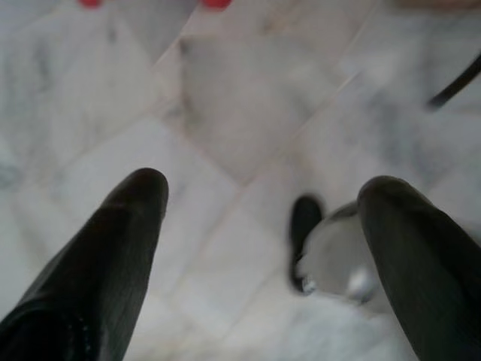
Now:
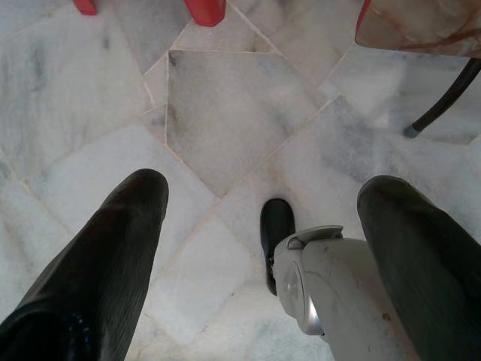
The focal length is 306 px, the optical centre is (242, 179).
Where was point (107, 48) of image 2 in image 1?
[113, 40]
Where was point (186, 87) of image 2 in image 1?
[199, 75]
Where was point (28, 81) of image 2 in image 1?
[34, 81]
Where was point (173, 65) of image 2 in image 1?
[184, 54]
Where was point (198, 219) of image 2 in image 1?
[223, 210]
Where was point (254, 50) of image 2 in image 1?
[268, 29]
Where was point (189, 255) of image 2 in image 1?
[215, 247]
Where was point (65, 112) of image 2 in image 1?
[75, 110]
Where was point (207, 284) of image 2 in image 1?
[236, 276]
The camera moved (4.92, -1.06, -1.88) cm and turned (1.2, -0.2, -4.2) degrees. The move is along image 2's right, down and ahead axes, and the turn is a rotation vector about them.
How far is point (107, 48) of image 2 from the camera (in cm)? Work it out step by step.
Same point in image 1: (113, 40)
Lens distortion: small
Without the rotation = (113, 40) rotated by (-1.2, 0.2, 4.2) degrees = (126, 39)
Shift in x = 126 − 107 = 19 px
Pixels from centre = 126 − 242 = -116 px
Depth = (focal length × move right − pixels from centre × move ahead) / shift = (306 × 4.92 − (-116) × (-1.88)) / 19 = (1505.52 − 218.08) / 19 = 1287.44 / 19 = 67.8 cm
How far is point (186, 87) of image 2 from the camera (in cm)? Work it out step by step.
Same point in image 1: (199, 75)
Lens distortion: small
Without the rotation = (199, 75) rotated by (-1.2, 0.2, 4.2) degrees = (208, 79)
Shift in x = 208 − 186 = 22 px
Pixels from centre = 208 − 242 = -34 px
Depth = (focal length × move right − pixels from centre × move ahead) / shift = (306 × 4.92 − (-34) × (-1.88)) / 22 = (1505.52 − 63.92) / 22 = 1441.6 / 22 = 65.5 cm
